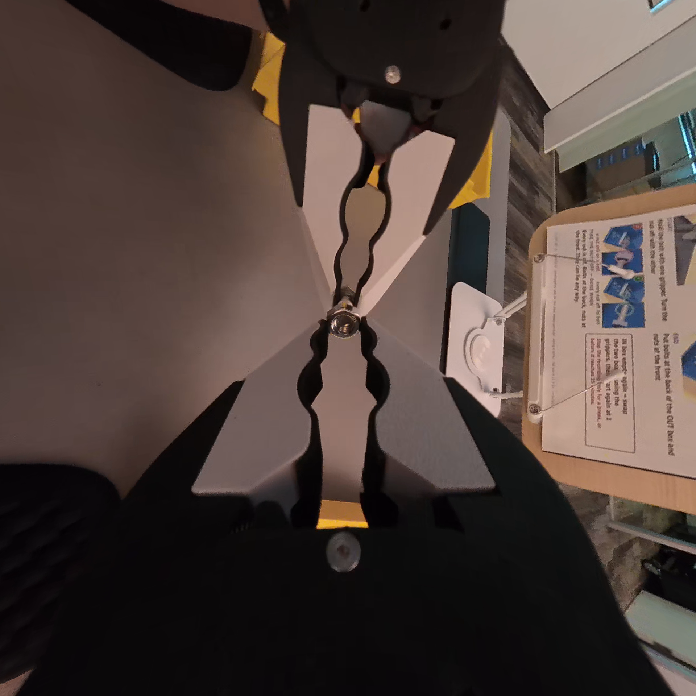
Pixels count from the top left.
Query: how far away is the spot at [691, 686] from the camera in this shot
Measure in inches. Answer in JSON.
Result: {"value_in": 91.4}
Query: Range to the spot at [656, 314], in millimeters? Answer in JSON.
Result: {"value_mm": 311}
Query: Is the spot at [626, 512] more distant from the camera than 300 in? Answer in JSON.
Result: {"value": false}
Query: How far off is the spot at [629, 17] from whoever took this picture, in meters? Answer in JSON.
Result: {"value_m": 2.061}
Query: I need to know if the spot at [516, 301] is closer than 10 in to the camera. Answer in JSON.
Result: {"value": false}
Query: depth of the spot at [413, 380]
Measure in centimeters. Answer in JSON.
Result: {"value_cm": 9.5}
